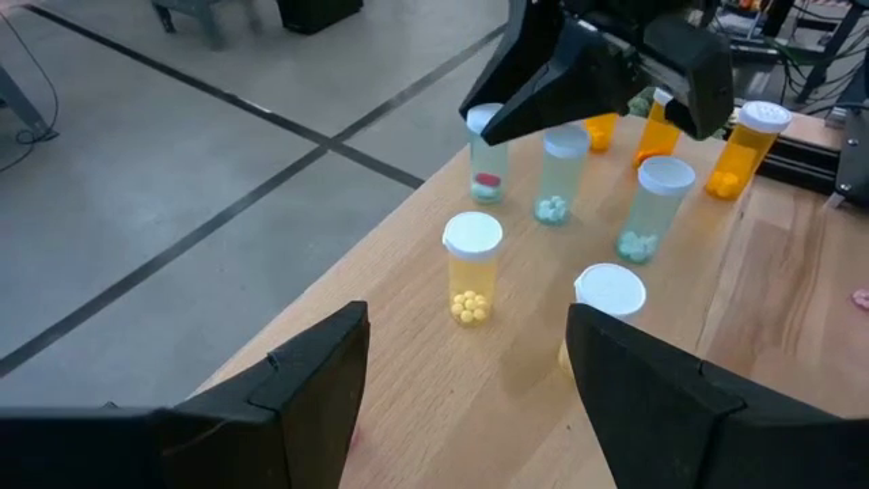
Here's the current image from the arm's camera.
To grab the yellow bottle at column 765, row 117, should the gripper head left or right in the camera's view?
right

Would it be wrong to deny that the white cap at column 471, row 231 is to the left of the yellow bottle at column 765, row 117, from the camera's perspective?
yes

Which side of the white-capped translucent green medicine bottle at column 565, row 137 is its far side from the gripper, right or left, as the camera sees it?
right

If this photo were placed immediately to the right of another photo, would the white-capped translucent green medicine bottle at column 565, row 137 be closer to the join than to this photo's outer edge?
no

